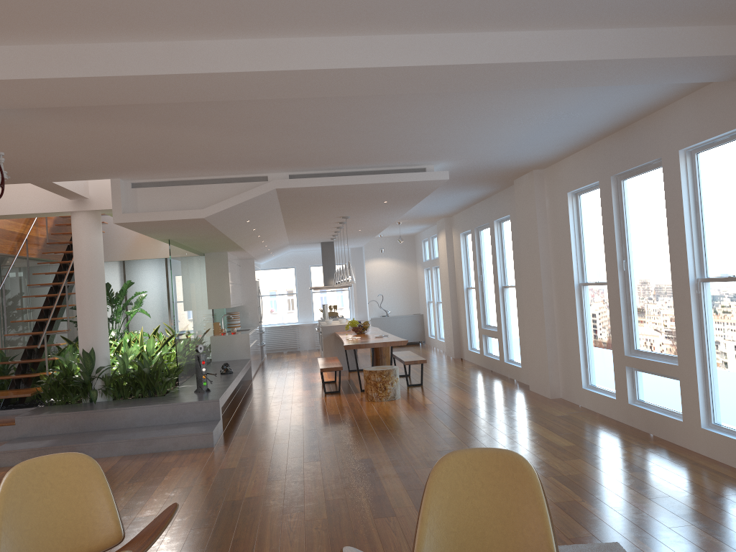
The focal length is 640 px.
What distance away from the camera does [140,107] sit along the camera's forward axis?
4.09 meters

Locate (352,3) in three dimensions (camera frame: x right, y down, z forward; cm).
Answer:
(-7, -130, 303)

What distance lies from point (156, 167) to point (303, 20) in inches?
127

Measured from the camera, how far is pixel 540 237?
24.7ft

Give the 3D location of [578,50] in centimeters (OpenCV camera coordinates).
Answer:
(117, -125, 355)

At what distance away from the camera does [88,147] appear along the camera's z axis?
502 centimetres

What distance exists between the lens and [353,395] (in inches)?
343

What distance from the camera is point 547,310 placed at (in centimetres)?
751

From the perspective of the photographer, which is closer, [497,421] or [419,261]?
[497,421]

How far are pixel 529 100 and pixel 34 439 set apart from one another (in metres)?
5.74

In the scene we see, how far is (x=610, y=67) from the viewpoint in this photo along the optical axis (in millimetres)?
3704

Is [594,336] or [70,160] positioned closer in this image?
[70,160]

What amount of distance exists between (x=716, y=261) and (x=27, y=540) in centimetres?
469

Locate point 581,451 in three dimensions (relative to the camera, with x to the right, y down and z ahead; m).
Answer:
(1.73, 1.43, 5.18)

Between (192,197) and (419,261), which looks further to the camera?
(419,261)

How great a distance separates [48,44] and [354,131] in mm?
2395

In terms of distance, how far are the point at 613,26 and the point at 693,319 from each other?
7.98 feet

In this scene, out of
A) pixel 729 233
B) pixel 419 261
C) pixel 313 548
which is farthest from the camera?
pixel 419 261

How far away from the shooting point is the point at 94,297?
738cm

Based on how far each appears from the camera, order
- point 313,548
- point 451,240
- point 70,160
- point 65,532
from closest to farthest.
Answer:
point 65,532 → point 313,548 → point 70,160 → point 451,240

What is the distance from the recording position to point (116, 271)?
38.1 ft

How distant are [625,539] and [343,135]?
3505 mm

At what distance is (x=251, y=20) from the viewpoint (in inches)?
123
